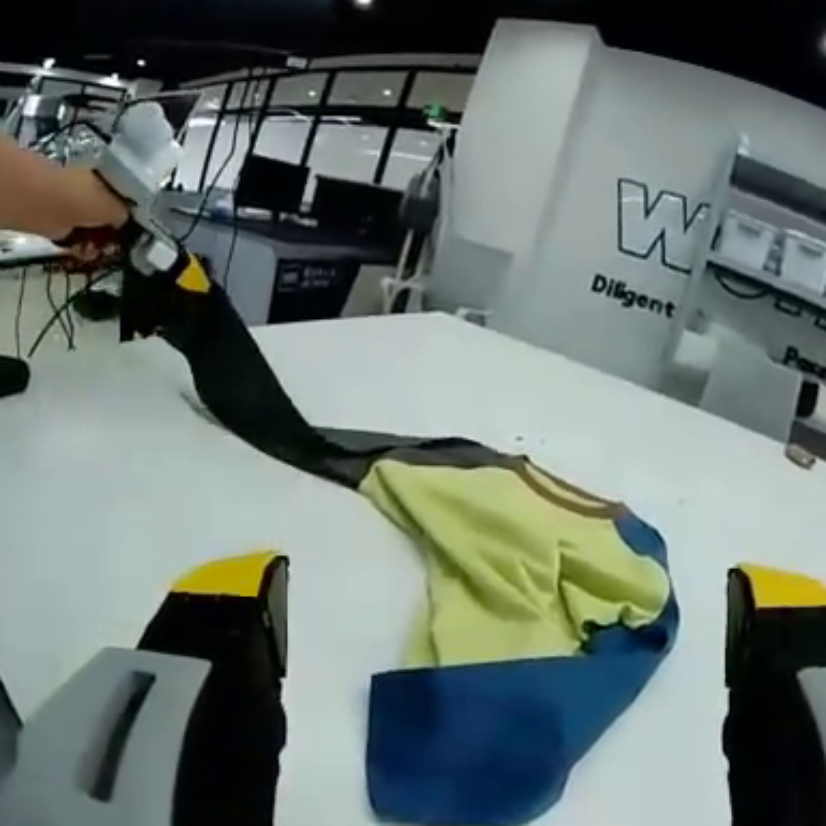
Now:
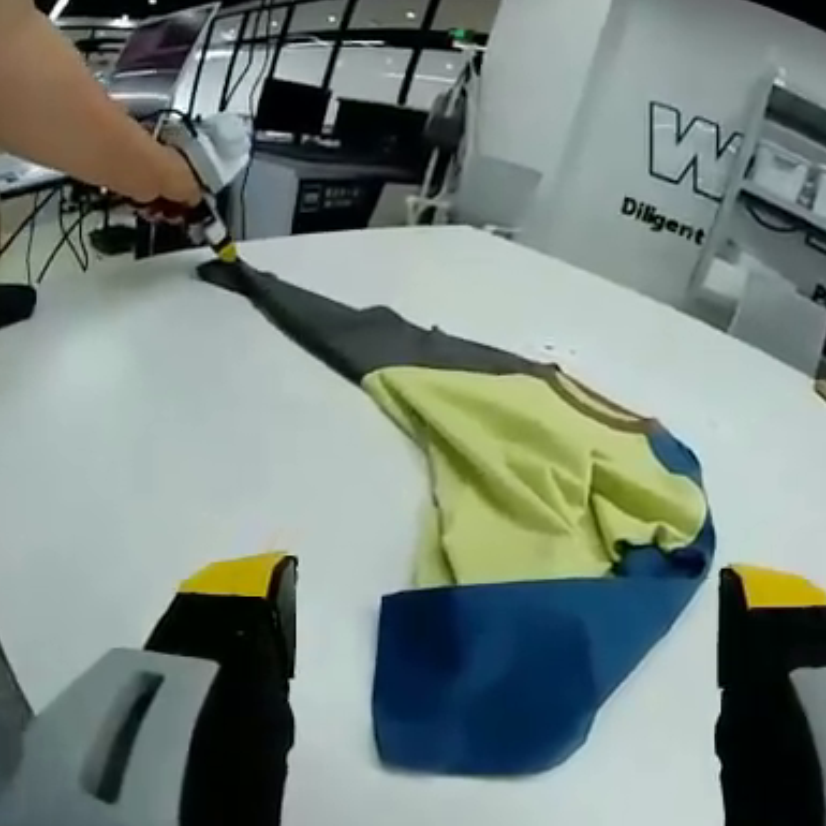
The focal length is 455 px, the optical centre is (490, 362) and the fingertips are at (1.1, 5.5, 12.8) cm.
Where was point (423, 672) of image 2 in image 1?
[412, 739]
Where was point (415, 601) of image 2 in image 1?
[402, 679]
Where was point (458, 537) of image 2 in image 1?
[442, 624]
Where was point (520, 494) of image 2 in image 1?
[494, 585]
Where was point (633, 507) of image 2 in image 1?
[600, 590]
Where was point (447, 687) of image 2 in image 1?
[434, 751]
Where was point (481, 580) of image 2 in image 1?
[462, 661]
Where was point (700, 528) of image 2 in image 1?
[664, 605]
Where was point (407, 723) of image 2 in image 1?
[399, 782]
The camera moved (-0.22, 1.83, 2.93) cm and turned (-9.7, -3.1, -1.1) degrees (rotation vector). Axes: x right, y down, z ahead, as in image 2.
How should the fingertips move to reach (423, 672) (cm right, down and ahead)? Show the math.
Same point in image 1: (412, 739)
Lens distortion: too large to triangulate
Depth ~ 15.9 cm
Right of the camera ~ -2.9 cm
Down from the camera ~ 13.2 cm
From the fingertips = (right, down, depth) - fingertips = (-2.9, 13.2, 15.9) - (1.1, 5.5, 12.8) = (-4.0, 7.7, 3.1) cm
If I closed now, would that point be between the fingertips? no
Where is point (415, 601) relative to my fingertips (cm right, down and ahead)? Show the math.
Same point in image 1: (402, 679)
Lens distortion: too large to triangulate
Depth ~ 18.0 cm
Right of the camera ~ -3.4 cm
Down from the camera ~ 10.6 cm
From the fingertips = (right, down, depth) - fingertips = (-3.4, 10.6, 18.0) - (1.1, 5.5, 12.8) = (-4.5, 5.1, 5.2) cm
If I closed now, would that point be between the fingertips? no
